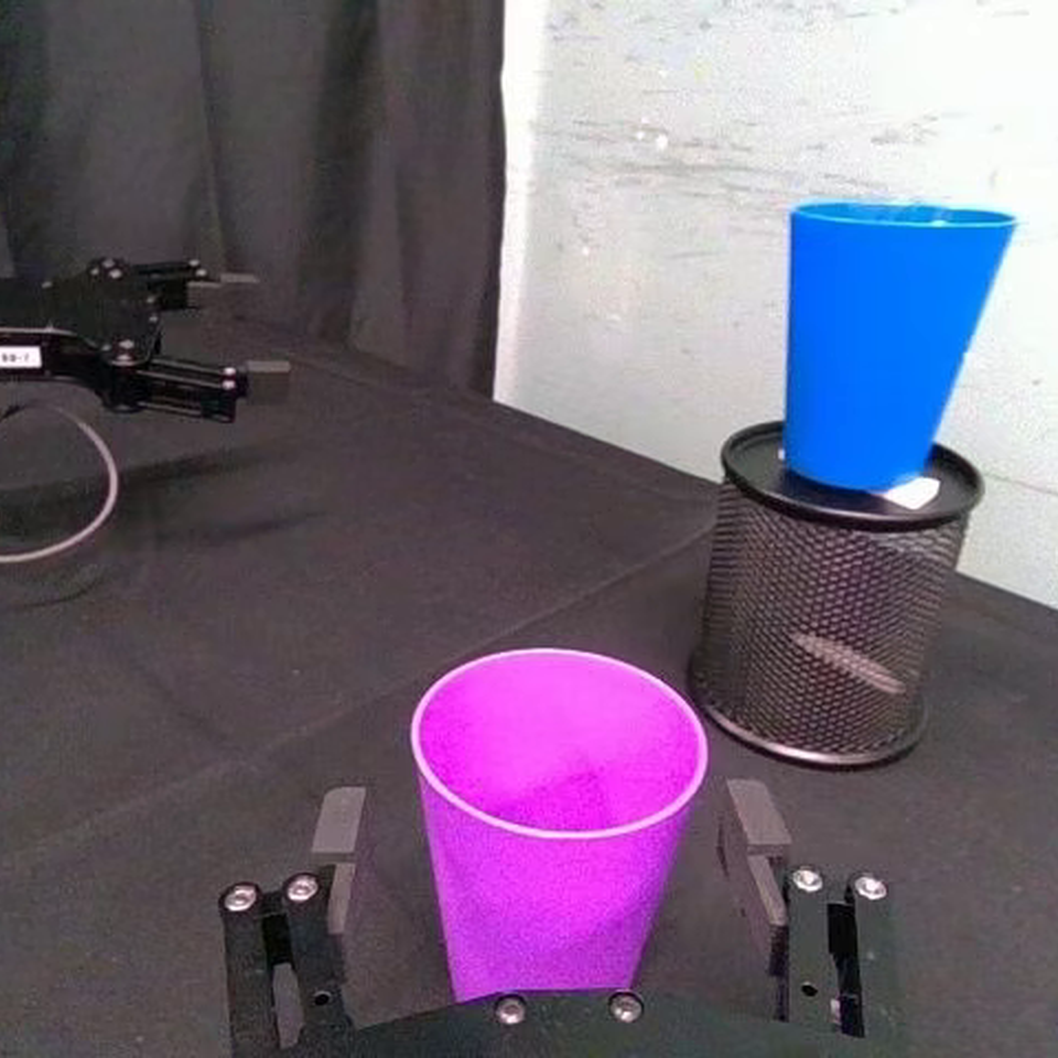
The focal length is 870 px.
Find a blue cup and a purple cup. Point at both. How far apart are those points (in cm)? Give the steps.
Blue cup: at (891, 281), depth ≈ 23.9 cm
Purple cup: at (558, 759), depth ≈ 22.2 cm
Gap in the image plane ≈ 15.8 cm
Depth gap = 23.9 - 22.2 = 1.7 cm
Total distance = √(gap in the image plane² + depth gap²) = √(15.8² + 1.7²) = 15.9 cm
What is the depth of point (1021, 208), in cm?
62.5
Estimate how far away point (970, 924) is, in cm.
24.2
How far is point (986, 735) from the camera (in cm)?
32.0
